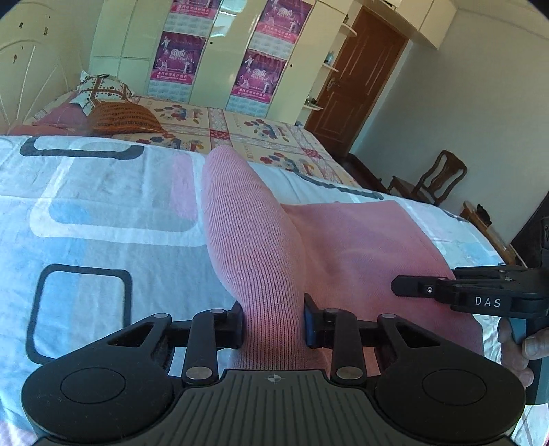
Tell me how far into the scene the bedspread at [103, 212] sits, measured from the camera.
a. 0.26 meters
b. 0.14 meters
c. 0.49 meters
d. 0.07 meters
a
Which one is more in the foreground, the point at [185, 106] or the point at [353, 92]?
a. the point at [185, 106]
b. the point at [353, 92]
a
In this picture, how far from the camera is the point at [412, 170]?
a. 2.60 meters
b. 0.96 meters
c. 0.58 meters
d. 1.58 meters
a
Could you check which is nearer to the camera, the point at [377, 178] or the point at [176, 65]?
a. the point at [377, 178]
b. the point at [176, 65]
b
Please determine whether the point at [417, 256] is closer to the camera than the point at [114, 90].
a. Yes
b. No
a
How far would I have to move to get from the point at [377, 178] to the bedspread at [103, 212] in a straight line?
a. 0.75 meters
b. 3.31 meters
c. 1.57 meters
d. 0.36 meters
b
